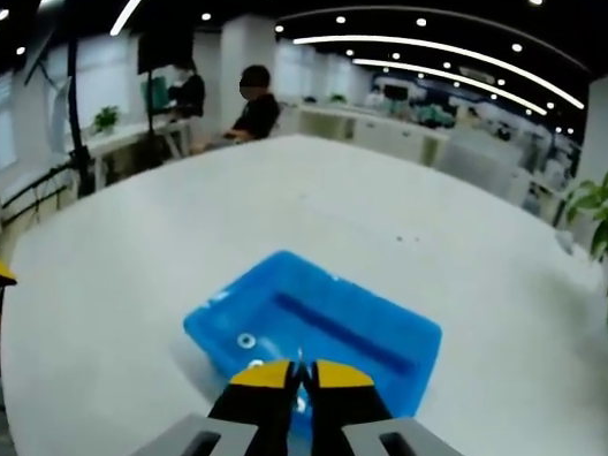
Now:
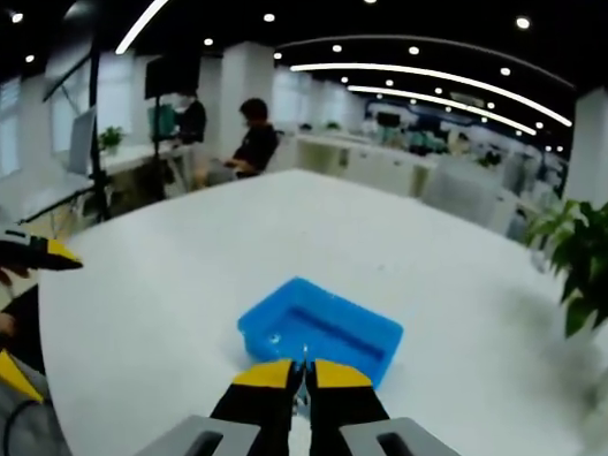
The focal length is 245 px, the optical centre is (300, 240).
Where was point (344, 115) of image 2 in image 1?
[350, 88]
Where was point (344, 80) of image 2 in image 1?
[349, 53]
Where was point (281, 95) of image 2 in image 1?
[284, 68]
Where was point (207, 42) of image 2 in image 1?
[205, 16]
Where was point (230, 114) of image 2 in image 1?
[231, 88]
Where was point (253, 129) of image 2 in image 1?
[253, 98]
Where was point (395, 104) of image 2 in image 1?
[402, 77]
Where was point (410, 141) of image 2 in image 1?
[418, 114]
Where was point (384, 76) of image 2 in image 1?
[390, 49]
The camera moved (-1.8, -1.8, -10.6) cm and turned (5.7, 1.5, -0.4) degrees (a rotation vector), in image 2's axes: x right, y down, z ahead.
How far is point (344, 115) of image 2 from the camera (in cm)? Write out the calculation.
In image 1: (350, 88)
Lens distortion: too large to triangulate
Depth by eye ≈ 504.7 cm
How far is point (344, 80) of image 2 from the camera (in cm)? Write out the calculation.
In image 1: (349, 53)
Lens distortion: too large to triangulate
Depth by eye ≈ 460.7 cm
